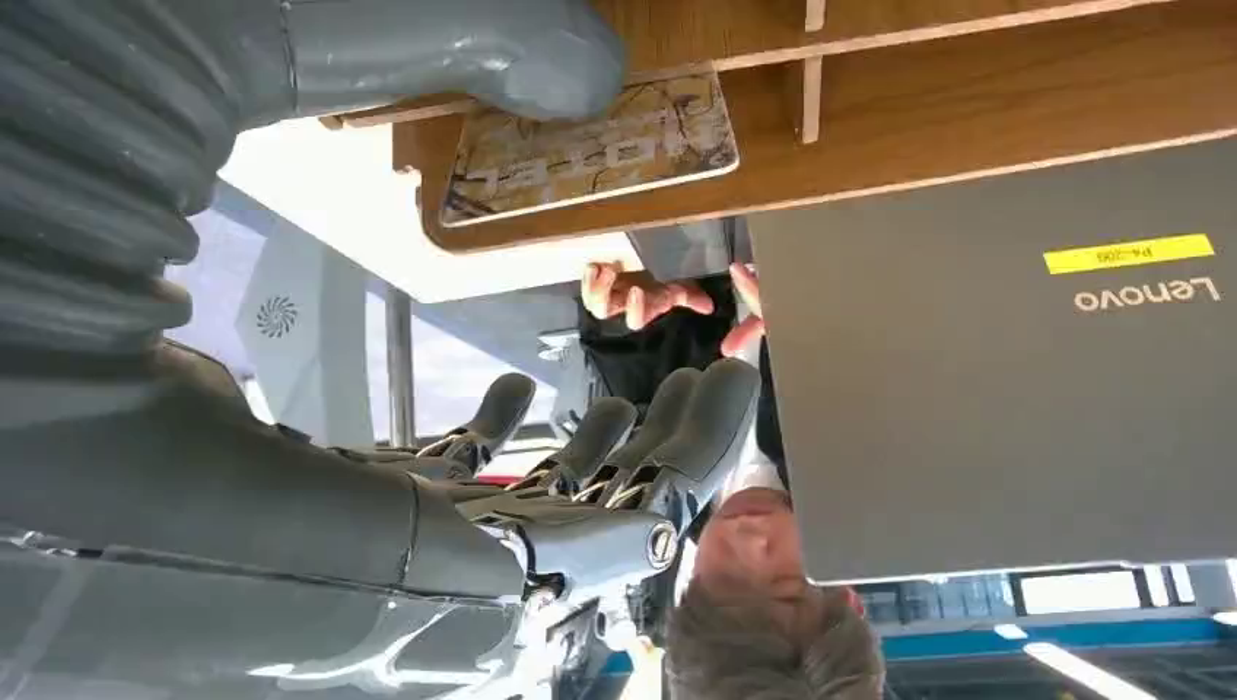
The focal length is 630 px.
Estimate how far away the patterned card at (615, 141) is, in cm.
12.0
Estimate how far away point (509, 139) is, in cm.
12.7
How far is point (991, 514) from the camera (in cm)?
27.9
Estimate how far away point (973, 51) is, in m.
0.15
